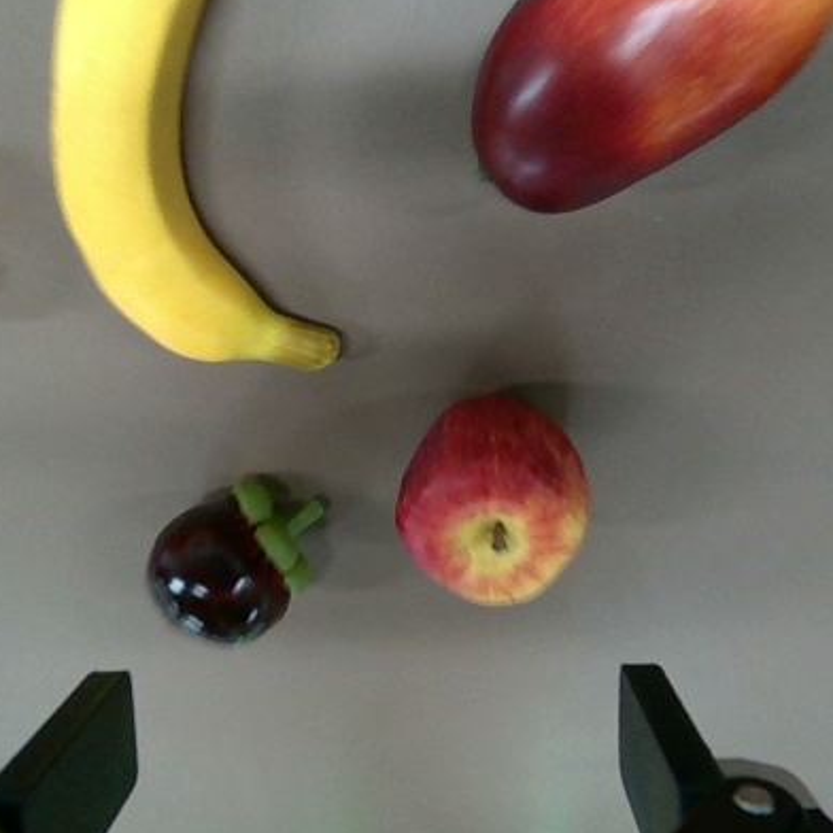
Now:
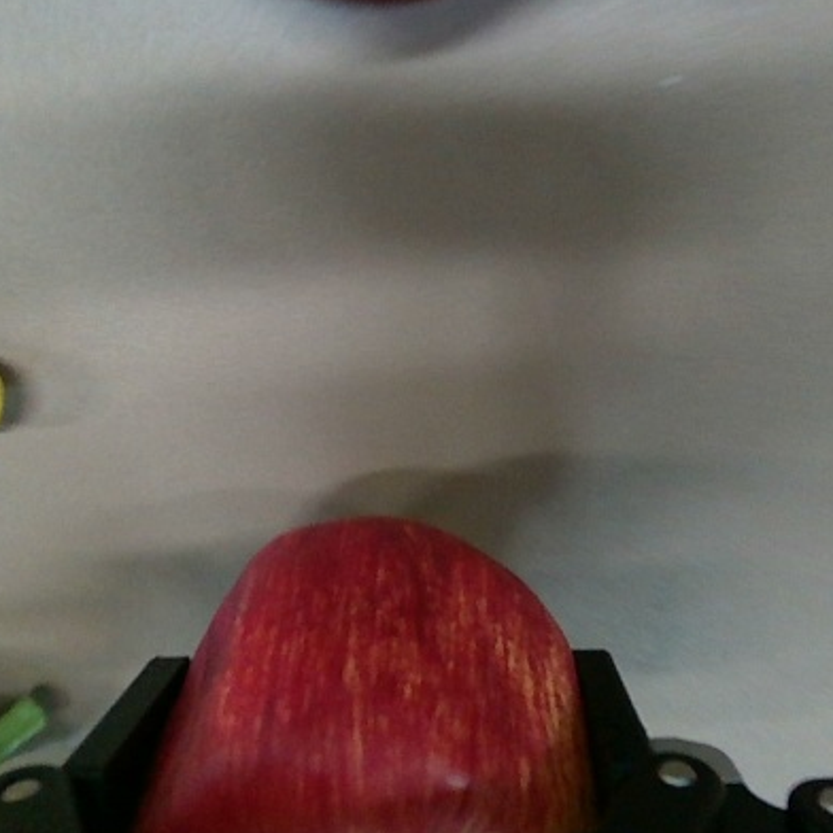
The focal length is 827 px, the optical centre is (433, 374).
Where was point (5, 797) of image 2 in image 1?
on the gripper
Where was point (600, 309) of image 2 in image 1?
[619, 313]
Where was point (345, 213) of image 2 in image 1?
[507, 267]
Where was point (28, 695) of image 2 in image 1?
[313, 499]
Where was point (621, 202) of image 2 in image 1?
[631, 267]
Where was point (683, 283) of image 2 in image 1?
[657, 303]
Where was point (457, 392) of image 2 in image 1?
[550, 349]
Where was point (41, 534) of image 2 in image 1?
[336, 413]
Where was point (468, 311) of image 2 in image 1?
[558, 312]
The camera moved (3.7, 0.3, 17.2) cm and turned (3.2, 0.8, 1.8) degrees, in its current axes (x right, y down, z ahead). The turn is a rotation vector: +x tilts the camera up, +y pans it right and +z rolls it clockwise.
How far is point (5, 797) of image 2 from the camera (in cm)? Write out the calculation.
In image 1: it moves with the camera, so can't triangulate
Depth ≈ 10.7 cm
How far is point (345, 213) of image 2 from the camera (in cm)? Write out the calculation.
In image 1: (507, 267)
Lens distortion: small
Corrected for the turn = (507, 267) rotated by (-3.2, -0.8, -1.8) degrees = (492, 312)
Disparity in x = 492 - 345 = 147 px
Pixels from centre = 492 - 433 = 59 px
Depth = (focal length × move right - pixels from centre × move ahead) / disparity = (827 × 3.7 - 59 × 17.2) / 147 = (3059.9 - 1014.8) / 147 = 2045.1 / 147 = 13.9 cm
